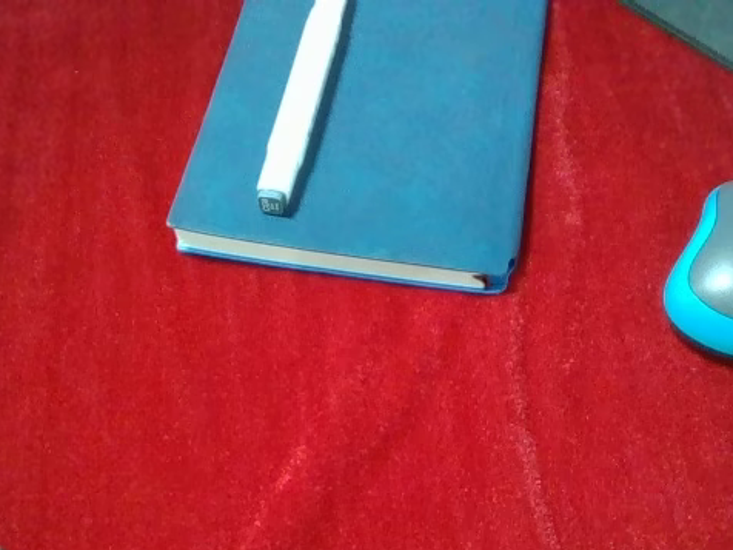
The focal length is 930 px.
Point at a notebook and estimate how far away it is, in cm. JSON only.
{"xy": [413, 184], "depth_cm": 43.5}
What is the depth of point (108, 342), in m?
0.412
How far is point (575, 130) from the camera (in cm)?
47.2
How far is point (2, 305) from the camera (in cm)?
42.3
